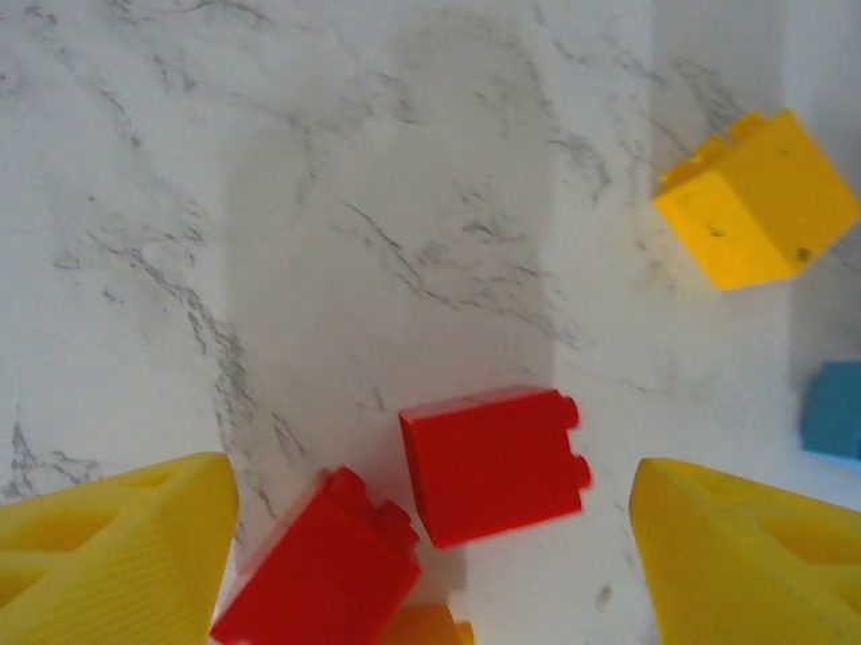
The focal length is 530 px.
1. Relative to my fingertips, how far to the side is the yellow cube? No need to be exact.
right 4 inches
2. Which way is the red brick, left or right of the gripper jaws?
right
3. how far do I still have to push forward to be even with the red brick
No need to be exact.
1 inch
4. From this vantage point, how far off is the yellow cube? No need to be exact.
6 inches
